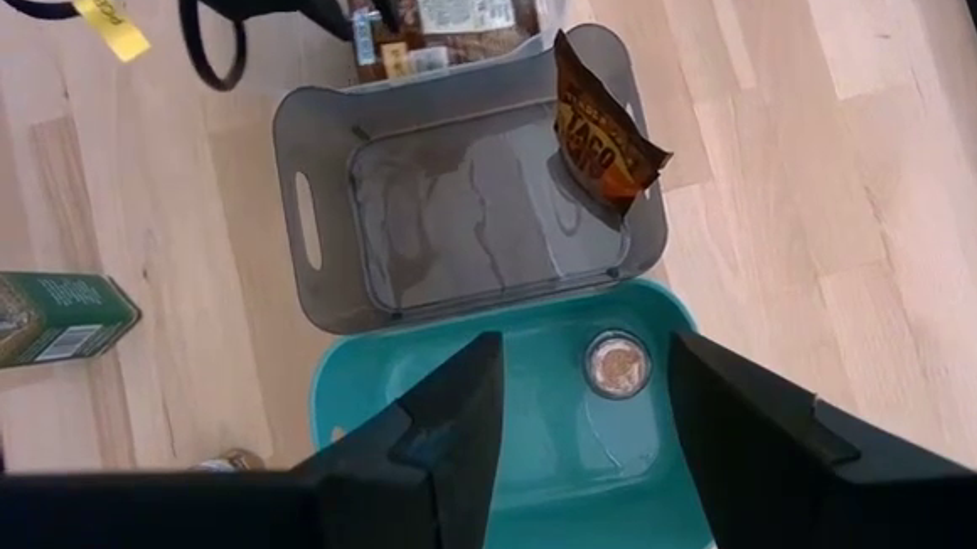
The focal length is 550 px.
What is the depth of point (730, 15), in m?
0.372
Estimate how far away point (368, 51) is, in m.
0.368
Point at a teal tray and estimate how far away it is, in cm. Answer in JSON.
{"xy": [597, 502], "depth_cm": 34.1}
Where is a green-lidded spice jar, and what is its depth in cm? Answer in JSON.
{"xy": [69, 312], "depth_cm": 32.5}
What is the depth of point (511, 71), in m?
0.340
